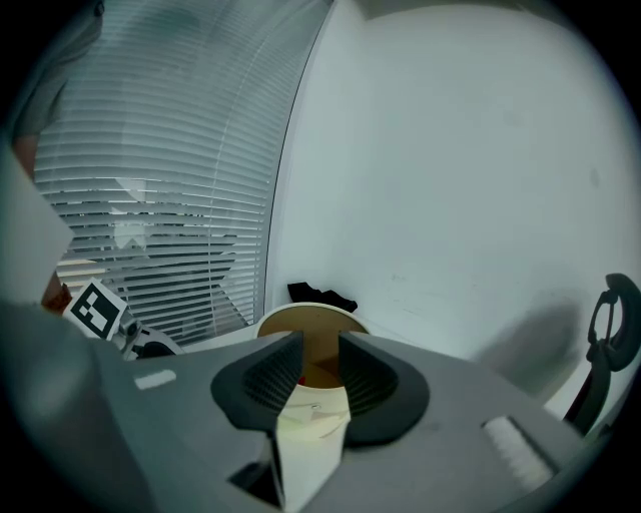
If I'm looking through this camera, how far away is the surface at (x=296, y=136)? about 15.6 in
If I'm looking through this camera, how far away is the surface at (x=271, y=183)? about 15.8 in
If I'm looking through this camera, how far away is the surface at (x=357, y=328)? about 9.9 in
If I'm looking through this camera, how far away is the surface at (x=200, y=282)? about 13.0 in
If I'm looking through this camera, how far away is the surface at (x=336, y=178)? about 23.4 in
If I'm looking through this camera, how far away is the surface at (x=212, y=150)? about 10.6 in
